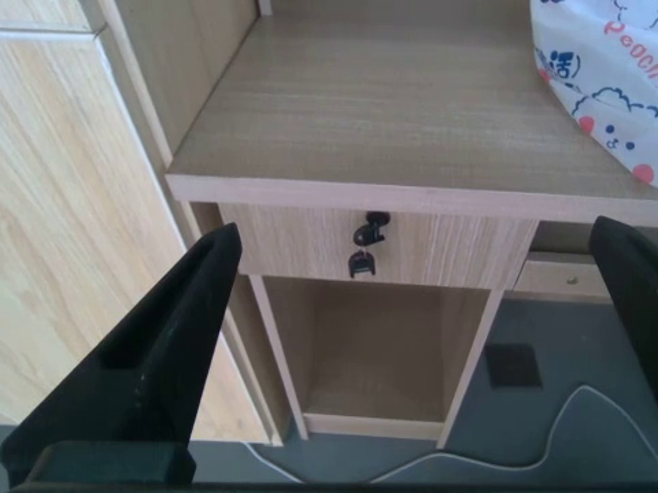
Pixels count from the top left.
Operator: what is distance of point (447,254) to the camera
Robot: 421mm
Operator: What depth does the camera see point (610,362) at?
Robot: 943mm
Operator: Is it point (416,304) or point (322,93) that's closer to the camera?
Robot: point (322,93)
